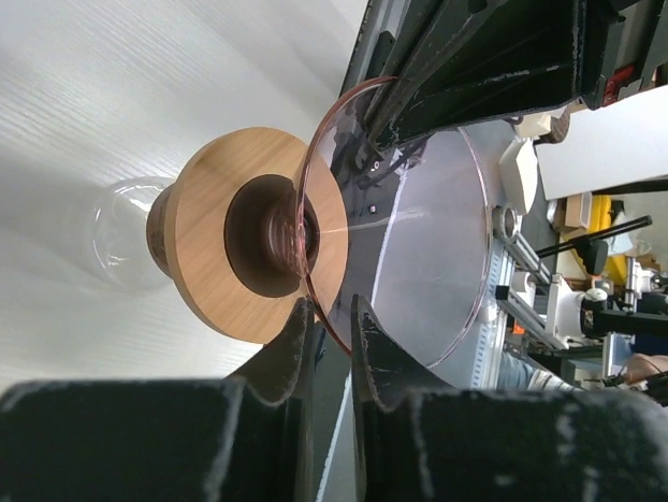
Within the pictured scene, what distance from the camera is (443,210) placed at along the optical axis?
20.1 cm

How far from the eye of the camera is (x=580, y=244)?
107.01 inches

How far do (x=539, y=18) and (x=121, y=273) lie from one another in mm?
295

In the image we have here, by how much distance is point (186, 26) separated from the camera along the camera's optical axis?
343mm

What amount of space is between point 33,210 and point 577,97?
30.3 centimetres

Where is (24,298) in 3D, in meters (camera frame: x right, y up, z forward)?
(-0.194, -0.030, 0.262)

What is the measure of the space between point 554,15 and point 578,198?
14.083 feet

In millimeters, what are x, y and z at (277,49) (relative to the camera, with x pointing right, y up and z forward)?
(-56, 199, 415)

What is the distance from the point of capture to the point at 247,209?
217mm

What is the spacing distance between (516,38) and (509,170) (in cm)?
75.3

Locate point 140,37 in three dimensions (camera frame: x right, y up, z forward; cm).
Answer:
(-14.5, 16.0, 31.5)

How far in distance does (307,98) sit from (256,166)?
0.256 metres

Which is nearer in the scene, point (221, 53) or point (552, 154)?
point (221, 53)

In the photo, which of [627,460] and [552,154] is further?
[552,154]

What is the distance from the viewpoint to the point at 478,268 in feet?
0.650

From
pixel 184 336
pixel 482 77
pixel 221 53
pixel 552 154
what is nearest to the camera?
pixel 482 77

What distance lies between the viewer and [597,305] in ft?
3.109

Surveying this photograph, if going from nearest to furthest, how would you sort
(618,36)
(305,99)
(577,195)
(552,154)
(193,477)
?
(193,477)
(618,36)
(305,99)
(552,154)
(577,195)

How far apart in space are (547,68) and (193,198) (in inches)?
6.06

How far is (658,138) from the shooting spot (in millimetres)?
2973

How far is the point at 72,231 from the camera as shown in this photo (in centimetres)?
28.2

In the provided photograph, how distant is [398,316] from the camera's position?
187 millimetres

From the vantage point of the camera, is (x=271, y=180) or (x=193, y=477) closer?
(x=193, y=477)
